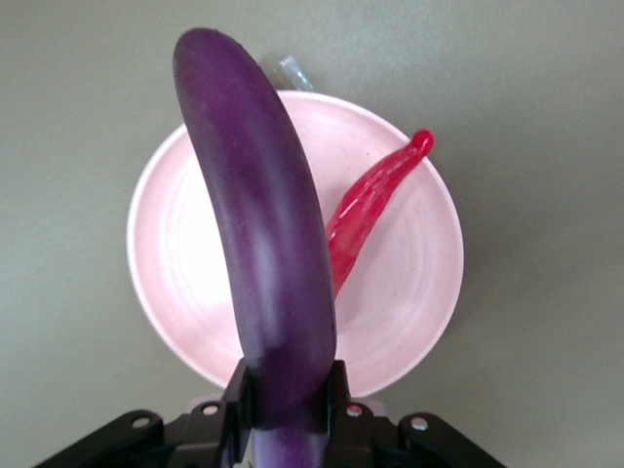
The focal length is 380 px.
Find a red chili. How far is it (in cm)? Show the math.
Location: (365, 200)
Edges: (348, 191), (380, 212)
Size in pixels = √((380 - 348)² + (212 - 191)²) = 38 px
Actual size ≈ 2.2 cm
Distance from the camera = focal length × actual size / size in pixels = 380 × 2.2 / 38 = 22.0 cm
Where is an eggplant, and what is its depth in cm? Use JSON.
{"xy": [246, 141], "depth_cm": 11.4}
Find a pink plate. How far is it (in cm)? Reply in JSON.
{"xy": [395, 302], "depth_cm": 24.0}
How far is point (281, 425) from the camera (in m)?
0.13
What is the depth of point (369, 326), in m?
0.25
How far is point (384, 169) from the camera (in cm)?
20.6
